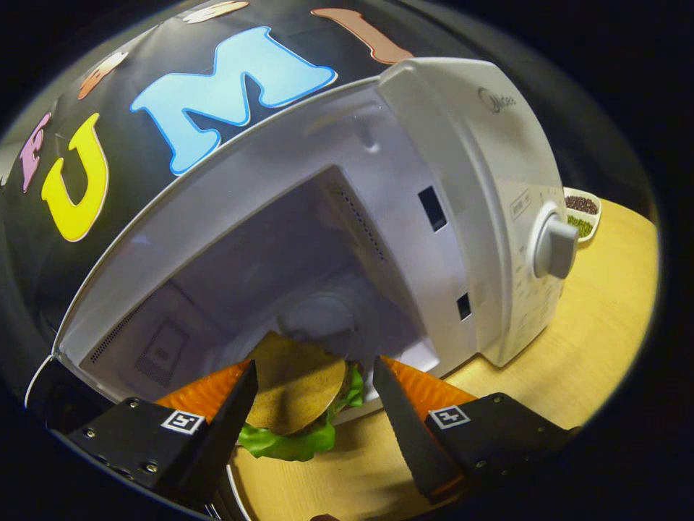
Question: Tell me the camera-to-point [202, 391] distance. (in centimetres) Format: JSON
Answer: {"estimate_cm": 8.3}

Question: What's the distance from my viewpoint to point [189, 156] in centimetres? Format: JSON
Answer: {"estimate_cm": 31.3}

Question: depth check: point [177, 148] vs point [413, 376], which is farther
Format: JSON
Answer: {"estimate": "point [177, 148]"}

